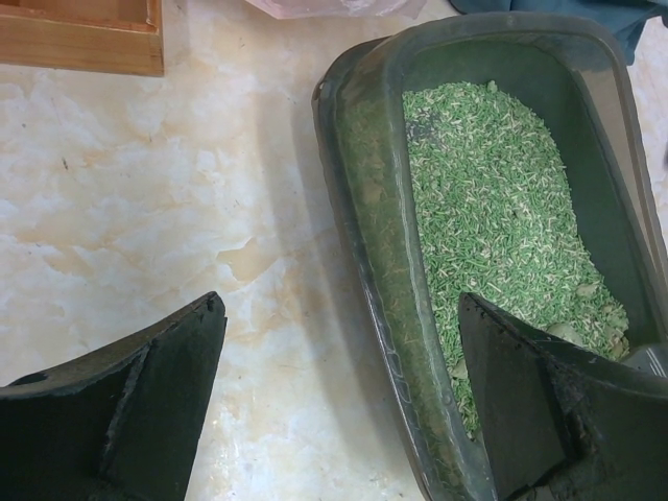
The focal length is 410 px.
Question: Find the left/right offset of the orange compartmented wooden tray seen at x=94, y=36 relative to the tips of the gripper.
Answer: 15.3 centimeters to the left.

Question: whats the distance gripper tips -> the litter box seen at x=559, y=63
Answer: 32.5 centimeters.

Question: Measured only along the gripper's pointing direction, how far away from the fingertips is the orange compartmented wooden tray seen at x=94, y=36?
Answer: 17.7 centimeters.

